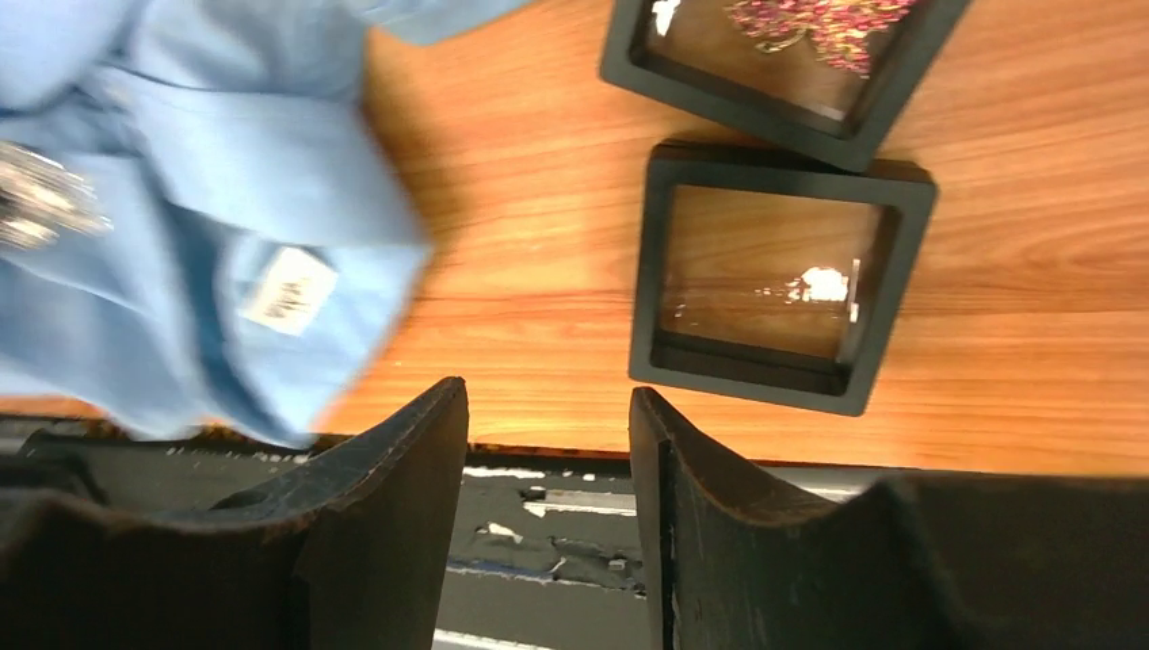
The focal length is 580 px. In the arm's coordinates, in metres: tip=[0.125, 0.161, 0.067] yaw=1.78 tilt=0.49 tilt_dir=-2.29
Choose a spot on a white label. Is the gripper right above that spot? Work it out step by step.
White label: pixel (297, 283)
Going straight down, the gripper lands at: (602, 300)
Gap right in the picture ≈ -0.109 m
Gap up in the picture ≈ 0.001 m
Picture right, in the arm's axes = (cos(yaw), sin(yaw)) = (cos(1.78), sin(1.78)) = (-0.208, 0.978)
Picture up, in the arm's axes = (-sin(yaw), cos(yaw)) = (-0.978, -0.208)
Move = gap right × picture right + gap up × picture up = -0.109 × (-0.208, 0.978) + 0.001 × (-0.978, -0.208) = (0.022, -0.107) m
Target = tip + move = (0.125, 0.161) + (0.022, -0.107) = (0.147, 0.054) m
Length of the move = √(0.022² + (-0.107)²) = 0.109 m
Lined up (within 0.02 m)? 0.109 ≥ 0.02, so no
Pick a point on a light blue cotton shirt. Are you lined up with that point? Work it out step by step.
Light blue cotton shirt: pixel (184, 98)
Going straight down, the gripper lands at: (602, 300)
Gap right in the picture ≈ -0.116 m
Gap up in the picture ≈ 0.066 m
Picture right, in the arm's axes = (cos(yaw), sin(yaw)) = (cos(1.78), sin(1.78)) = (-0.208, 0.978)
Picture up, in the arm's axes = (-sin(yaw), cos(yaw)) = (-0.978, -0.208)
Move = gap right × picture right + gap up × picture up = -0.116 × (-0.208, 0.978) + 0.066 × (-0.978, -0.208) = (-0.040, -0.127) m
Target = tip + move = (0.125, 0.161) + (-0.040, -0.127) = (0.085, 0.034) m
Length of the move = √((-0.040)² + (-0.127)²) = 0.133 m
Lined up (within 0.02 m)? 0.133 ≥ 0.02, so no
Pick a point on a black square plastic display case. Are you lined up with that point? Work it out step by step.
Black square plastic display case: pixel (691, 362)
Going straight down, the gripper lands at: (602, 300)
Gap right in the picture ≈ 0.032 m
Gap up in the picture ≈ -0.012 m
Picture right, in the arm's axes = (cos(yaw), sin(yaw)) = (cos(1.78), sin(1.78)) = (-0.208, 0.978)
Picture up, in the arm's axes = (-sin(yaw), cos(yaw)) = (-0.978, -0.208)
Move = gap right × picture right + gap up × picture up = 0.032 × (-0.208, 0.978) + (-0.012) × (-0.978, -0.208) = (0.005, 0.034) m
Target = tip + move = (0.125, 0.161) + (0.005, 0.034) = (0.130, 0.195) m
Length of the move = √(0.005² + 0.034²) = 0.034 m
Lined up (within 0.02 m)? 0.034 ≥ 0.02, so no
